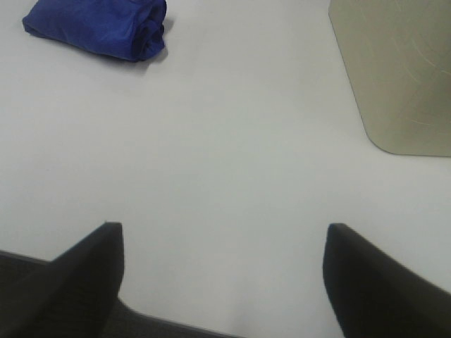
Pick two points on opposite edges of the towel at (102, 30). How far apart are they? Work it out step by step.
Real size ≈ 18.9 cm
Edges: (26, 30), (163, 30)
Size in the image = 163 − 26 = 137 px
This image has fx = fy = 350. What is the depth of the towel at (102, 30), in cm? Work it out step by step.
Depth = focal length × real size ÷ size in the image = 350 × 18.9 ÷ 137 = 48.3 cm
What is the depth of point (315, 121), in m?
0.446
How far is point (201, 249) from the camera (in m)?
0.345
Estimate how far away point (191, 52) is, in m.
0.502
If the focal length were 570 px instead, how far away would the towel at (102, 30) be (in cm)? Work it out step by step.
Depth = focal length × real size ÷ size in the image = 570 × 18.9 ÷ 137 = 78.6 cm
